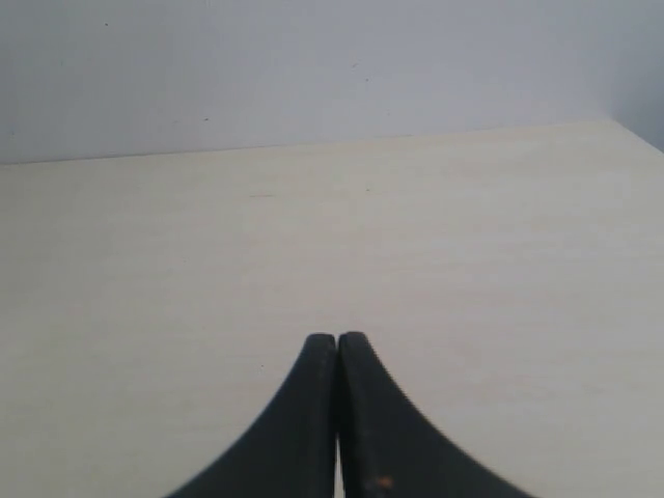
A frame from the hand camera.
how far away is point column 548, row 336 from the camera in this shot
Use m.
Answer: 0.366m.
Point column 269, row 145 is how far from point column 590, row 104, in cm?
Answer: 42.9cm.
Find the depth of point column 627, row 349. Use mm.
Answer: 352mm.
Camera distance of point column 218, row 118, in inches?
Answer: 26.0in.
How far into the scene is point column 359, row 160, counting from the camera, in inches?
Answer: 25.1in.
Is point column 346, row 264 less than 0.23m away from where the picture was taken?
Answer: No.
